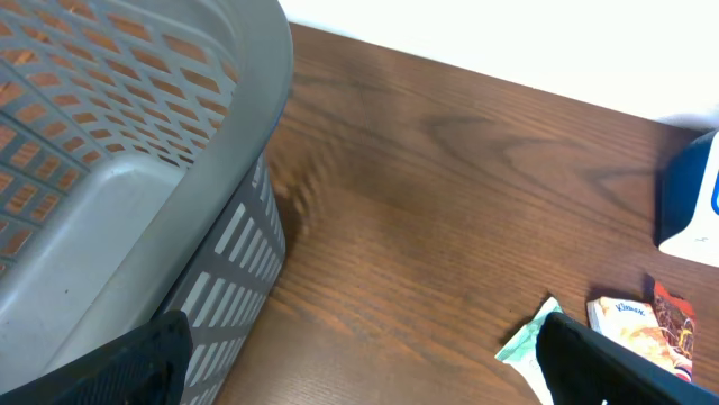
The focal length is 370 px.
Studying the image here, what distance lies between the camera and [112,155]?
374 mm

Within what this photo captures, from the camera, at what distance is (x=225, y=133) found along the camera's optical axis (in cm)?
13.3

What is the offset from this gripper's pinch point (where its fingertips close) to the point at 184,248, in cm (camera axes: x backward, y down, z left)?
(-2.4, -1.9, 5.7)

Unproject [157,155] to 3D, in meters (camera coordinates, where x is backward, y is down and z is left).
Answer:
(-0.375, -0.049, 0.211)

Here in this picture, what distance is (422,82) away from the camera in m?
0.460

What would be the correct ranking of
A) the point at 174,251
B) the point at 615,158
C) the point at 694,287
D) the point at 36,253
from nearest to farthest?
the point at 174,251 < the point at 36,253 < the point at 694,287 < the point at 615,158

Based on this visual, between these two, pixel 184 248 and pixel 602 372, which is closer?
pixel 602 372

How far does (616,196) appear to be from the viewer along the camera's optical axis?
40.8 centimetres

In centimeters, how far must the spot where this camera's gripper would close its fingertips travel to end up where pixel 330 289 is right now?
28.4

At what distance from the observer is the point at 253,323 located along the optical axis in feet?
1.168

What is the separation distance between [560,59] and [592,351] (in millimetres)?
421

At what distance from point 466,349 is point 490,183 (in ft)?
0.589

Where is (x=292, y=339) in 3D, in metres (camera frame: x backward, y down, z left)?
(-0.356, 0.132, 0.068)

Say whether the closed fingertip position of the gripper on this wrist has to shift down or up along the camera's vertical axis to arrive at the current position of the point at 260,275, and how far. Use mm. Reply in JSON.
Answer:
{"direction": "down", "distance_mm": 24}

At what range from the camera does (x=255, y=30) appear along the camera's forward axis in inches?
5.67

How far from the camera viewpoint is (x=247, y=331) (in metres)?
0.333

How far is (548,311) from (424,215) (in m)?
0.157

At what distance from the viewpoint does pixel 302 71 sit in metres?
0.466

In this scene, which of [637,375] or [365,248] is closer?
[637,375]

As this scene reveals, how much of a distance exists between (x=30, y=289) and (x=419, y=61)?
1.598 feet

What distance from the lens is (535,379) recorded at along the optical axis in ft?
1.094

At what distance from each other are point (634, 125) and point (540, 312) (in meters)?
0.266

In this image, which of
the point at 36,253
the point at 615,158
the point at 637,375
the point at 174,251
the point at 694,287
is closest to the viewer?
the point at 637,375

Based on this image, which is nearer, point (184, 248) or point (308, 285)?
point (184, 248)

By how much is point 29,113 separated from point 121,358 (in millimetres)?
335

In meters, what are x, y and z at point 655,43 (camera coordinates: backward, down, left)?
(-0.352, -0.156, -0.286)

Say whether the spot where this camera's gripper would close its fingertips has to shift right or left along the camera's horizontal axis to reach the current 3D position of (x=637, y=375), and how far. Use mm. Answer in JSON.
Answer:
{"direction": "right", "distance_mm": 49}
